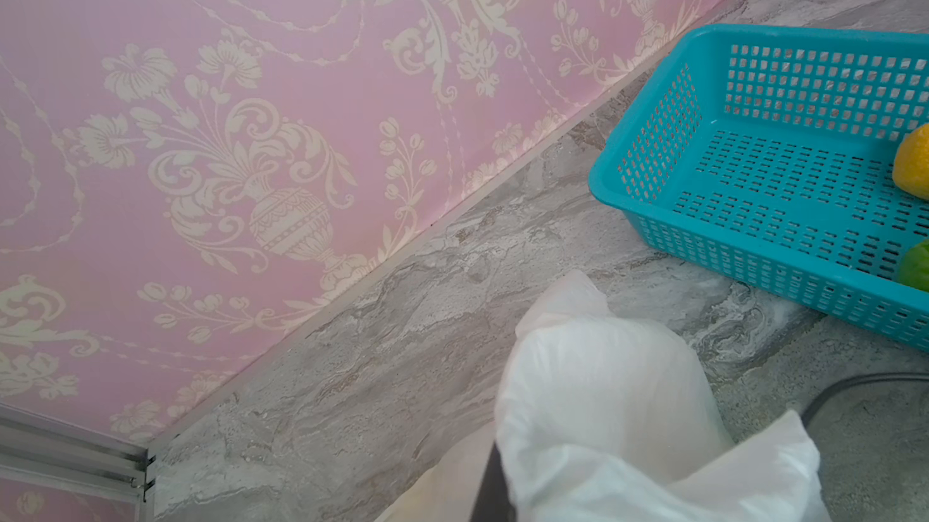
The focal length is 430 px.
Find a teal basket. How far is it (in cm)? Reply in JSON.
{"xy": [742, 166], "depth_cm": 49.8}
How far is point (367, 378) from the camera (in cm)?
47.2
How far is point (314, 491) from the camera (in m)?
0.411
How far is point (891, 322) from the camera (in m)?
0.316
